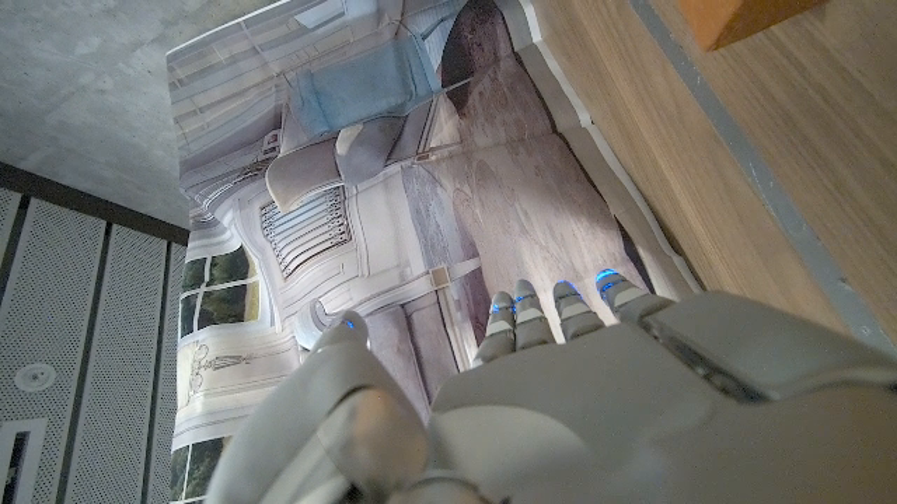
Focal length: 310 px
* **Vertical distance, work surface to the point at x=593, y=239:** 3.1 in
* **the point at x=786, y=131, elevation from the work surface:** 0.0 in
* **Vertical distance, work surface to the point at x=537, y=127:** 3.1 in
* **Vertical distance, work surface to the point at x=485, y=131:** 6.1 in
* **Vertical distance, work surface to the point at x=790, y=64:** 0.0 in
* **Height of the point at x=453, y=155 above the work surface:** 8.3 in
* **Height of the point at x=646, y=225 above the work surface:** 0.7 in
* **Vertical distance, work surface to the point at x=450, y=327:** 10.9 in
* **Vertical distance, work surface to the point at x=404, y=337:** 13.5 in
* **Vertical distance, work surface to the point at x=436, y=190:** 9.7 in
